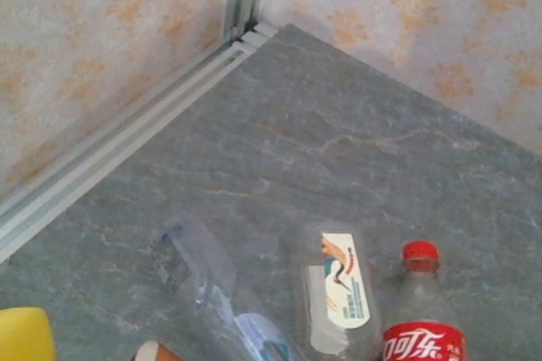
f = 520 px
### Give me the depth of the green-capped bottle at column 340, row 332. Report lengths in millimeters. Leave out the unit.
375

### is the green-capped bottle at column 340, row 332 more right than the gripper fingers
yes

